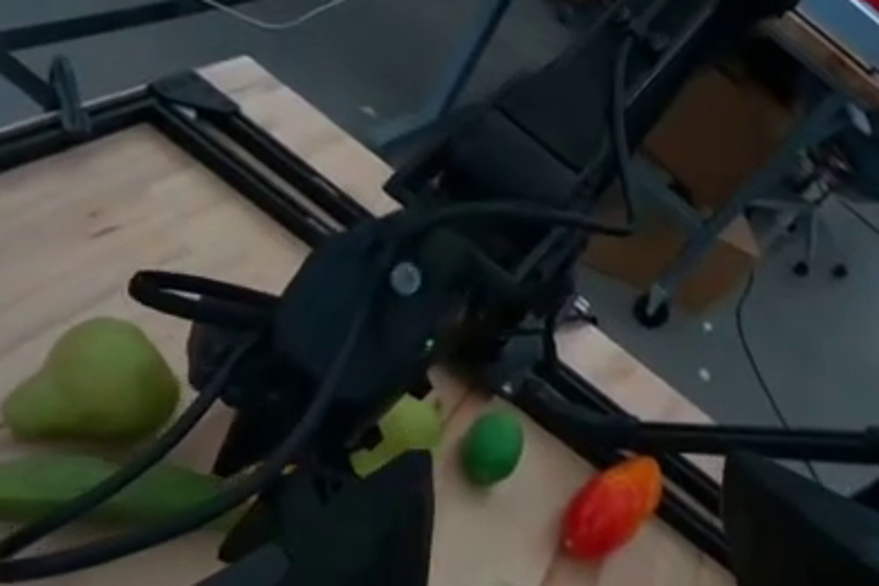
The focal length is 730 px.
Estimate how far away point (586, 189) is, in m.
0.345
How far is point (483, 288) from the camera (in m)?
0.316
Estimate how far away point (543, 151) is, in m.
0.339
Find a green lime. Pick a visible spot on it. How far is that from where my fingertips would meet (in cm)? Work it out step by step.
Where the fingertips would meet: pixel (588, 490), depth: about 11.0 cm
Green lime: pixel (494, 443), depth: about 59.2 cm
Ahead = object depth - fingertip depth = 59.2 - 11.0 = 48.2 cm
Right of the fingertips: about -3.2 cm
Down from the fingertips: about 4.6 cm
Straight-line distance = sqrt(ahead^2 + right^2 + down^2) = sqrt(48.2^2 + (-3.2)^2 + 4.6^2) = 48.5 cm
